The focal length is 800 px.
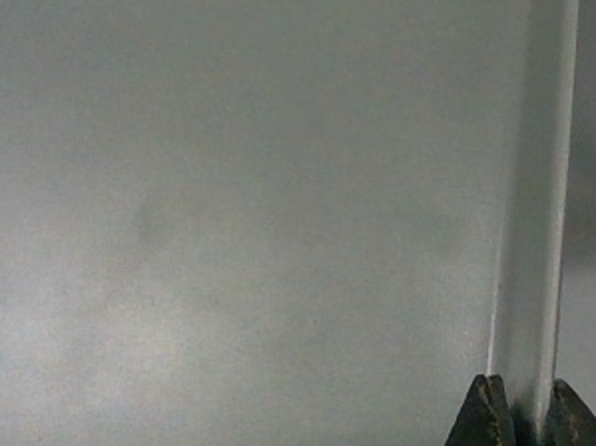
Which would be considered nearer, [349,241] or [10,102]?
[349,241]

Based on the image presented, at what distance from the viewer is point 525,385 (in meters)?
0.09

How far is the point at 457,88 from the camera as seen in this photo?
0.397 ft

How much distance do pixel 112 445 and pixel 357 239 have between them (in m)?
0.04

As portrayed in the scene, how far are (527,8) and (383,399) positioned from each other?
64 millimetres

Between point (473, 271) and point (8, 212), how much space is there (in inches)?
3.04

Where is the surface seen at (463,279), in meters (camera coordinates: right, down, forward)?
(0.023, 0.008, 0.109)

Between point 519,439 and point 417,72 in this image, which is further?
point 417,72

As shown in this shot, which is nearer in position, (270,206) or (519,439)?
(519,439)

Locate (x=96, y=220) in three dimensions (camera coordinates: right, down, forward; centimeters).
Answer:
(-3.1, -0.1, 13.4)

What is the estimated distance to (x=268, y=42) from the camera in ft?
0.45

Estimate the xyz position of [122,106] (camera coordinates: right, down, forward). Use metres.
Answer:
(-0.028, -0.020, 0.141)

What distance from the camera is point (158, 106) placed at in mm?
138

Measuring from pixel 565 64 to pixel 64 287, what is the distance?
83mm

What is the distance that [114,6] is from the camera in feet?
0.49

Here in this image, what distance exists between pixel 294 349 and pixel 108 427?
0.095ft

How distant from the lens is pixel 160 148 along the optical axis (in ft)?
0.44

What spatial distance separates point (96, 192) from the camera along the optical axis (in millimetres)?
136

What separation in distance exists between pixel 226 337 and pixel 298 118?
0.04 m

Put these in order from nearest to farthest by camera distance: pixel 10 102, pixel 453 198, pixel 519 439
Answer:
pixel 519 439 → pixel 453 198 → pixel 10 102

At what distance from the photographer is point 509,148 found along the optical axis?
114mm

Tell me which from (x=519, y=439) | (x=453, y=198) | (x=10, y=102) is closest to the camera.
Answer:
(x=519, y=439)

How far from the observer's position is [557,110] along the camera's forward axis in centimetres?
10.9
